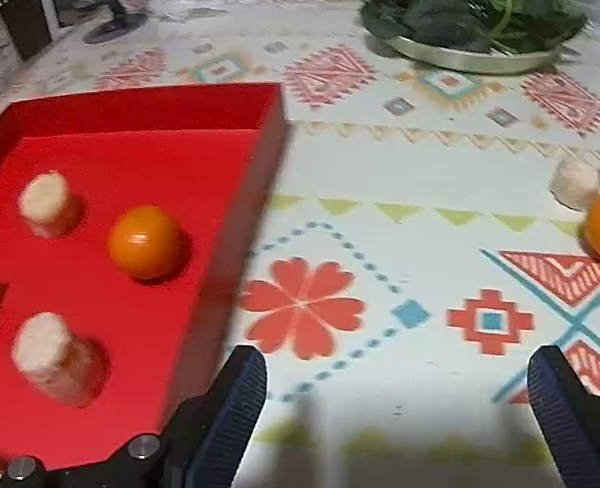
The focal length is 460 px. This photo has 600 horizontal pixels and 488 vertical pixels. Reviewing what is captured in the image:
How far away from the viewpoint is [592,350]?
161 mm

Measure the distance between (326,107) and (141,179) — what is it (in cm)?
13.0

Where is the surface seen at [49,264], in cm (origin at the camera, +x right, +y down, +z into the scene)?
(-14.0, 1.2, 22.6)

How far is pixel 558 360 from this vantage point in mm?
93

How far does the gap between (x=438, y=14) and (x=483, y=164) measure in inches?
5.00

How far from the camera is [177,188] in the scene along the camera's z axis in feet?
0.836

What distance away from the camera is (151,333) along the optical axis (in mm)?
192

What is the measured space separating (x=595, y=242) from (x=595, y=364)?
0.061 m

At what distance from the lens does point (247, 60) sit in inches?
14.20

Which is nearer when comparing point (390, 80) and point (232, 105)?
point (232, 105)

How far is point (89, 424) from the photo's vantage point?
165 millimetres

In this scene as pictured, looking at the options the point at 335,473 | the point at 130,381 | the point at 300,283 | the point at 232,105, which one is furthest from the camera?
the point at 232,105

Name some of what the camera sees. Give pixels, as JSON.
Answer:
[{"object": "red tray", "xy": [223, 211]}]

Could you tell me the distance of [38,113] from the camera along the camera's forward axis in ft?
0.988

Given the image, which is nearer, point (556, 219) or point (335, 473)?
point (335, 473)

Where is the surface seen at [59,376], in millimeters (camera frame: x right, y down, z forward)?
(-96, 50, 155)

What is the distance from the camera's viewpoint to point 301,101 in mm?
307

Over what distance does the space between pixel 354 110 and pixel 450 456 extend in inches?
8.78
